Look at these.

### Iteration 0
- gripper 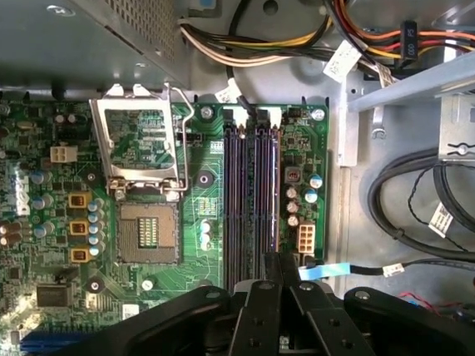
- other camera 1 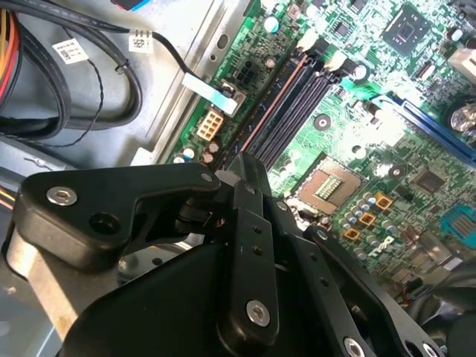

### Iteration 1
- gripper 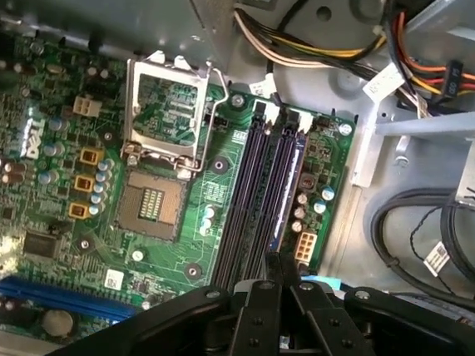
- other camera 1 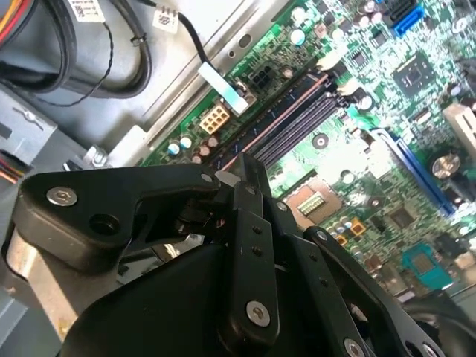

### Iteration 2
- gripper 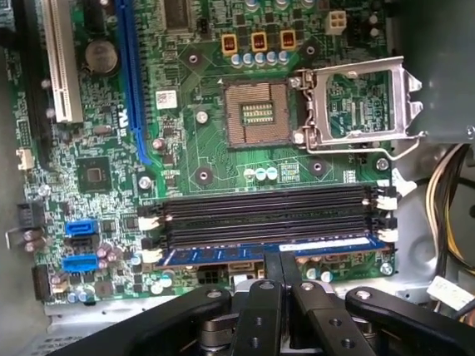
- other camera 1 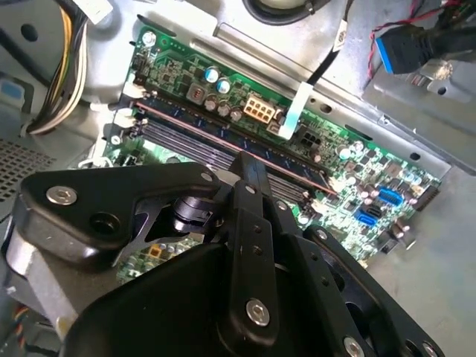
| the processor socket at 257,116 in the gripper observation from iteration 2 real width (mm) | 40 |
